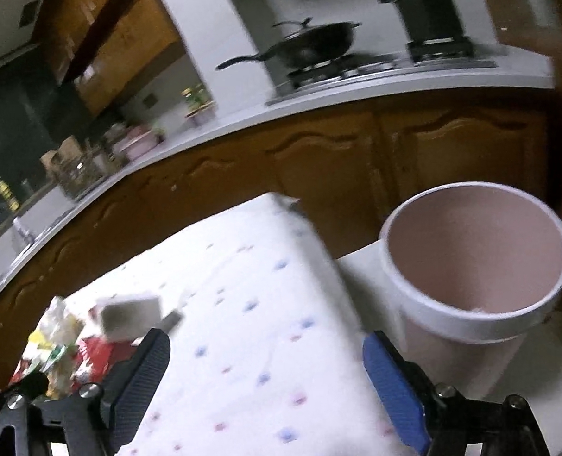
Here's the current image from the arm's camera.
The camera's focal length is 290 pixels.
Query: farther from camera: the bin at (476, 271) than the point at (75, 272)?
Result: no
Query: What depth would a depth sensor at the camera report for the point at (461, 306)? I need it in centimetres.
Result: 36.0 centimetres
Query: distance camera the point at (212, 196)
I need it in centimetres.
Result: 116.7 centimetres
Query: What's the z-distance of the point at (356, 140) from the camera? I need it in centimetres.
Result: 72.2 centimetres
